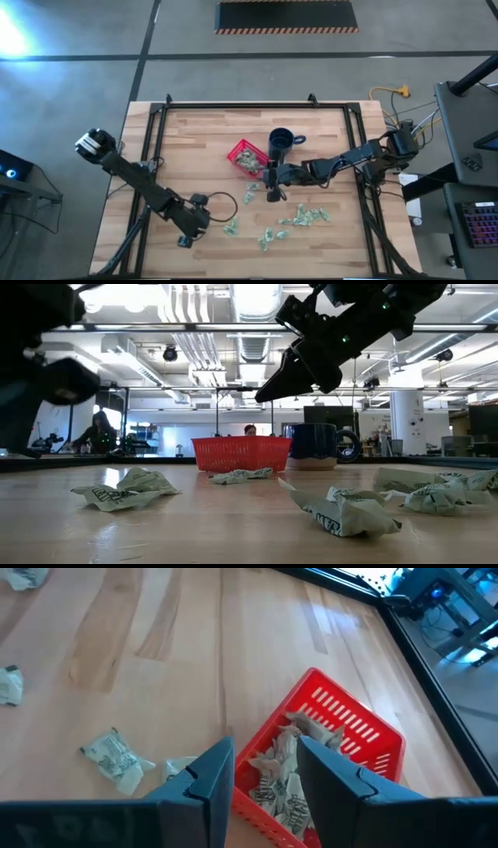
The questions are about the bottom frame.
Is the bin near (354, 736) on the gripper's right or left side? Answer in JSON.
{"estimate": "right"}

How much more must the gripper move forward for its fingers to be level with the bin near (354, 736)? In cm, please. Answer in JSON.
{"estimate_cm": 13}

